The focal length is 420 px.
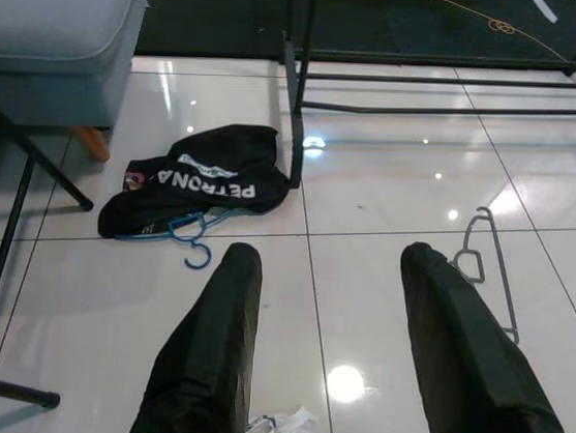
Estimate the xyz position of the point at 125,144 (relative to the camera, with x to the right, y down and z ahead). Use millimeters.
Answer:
(-378, -168, 973)

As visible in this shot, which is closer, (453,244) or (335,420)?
(335,420)

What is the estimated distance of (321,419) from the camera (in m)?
0.69

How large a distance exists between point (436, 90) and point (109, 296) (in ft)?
3.29

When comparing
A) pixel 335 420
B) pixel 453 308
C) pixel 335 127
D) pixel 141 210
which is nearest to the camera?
pixel 453 308

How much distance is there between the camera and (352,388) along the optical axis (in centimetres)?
71.8

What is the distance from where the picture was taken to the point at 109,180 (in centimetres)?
91.4

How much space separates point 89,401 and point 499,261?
82.3 cm

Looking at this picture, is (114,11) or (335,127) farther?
(335,127)

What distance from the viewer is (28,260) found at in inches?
31.45

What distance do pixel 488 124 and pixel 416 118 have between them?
0.20 m

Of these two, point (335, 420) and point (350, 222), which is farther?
point (350, 222)

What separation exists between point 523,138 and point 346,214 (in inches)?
22.87

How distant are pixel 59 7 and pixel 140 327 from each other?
1.812 ft

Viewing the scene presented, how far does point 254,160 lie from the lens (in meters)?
0.93

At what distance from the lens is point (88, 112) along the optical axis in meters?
0.79

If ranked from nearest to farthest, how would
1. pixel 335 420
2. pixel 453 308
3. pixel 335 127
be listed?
pixel 453 308, pixel 335 420, pixel 335 127

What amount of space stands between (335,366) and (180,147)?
0.56 metres

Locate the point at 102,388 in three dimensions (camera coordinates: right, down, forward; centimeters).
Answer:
(-30.0, 27.9, 68.7)

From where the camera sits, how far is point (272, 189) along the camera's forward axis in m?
0.91

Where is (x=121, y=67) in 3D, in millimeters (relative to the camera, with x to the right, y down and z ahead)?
(-328, -294, 820)

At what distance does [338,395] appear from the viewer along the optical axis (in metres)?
0.71

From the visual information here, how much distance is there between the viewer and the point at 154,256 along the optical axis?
2.708 ft
